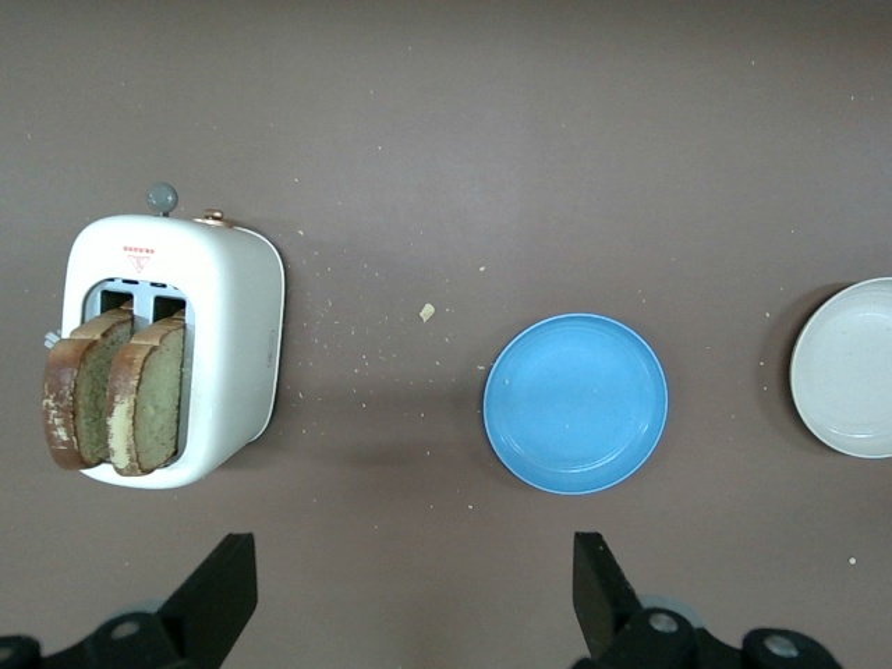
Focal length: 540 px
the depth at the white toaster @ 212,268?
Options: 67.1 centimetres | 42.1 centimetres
42.1 centimetres
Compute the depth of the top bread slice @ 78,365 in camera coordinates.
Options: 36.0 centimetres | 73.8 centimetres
36.0 centimetres
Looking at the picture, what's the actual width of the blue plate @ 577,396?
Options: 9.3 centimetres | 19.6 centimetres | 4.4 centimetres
19.6 centimetres
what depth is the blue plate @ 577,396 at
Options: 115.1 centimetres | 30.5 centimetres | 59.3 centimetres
59.3 centimetres
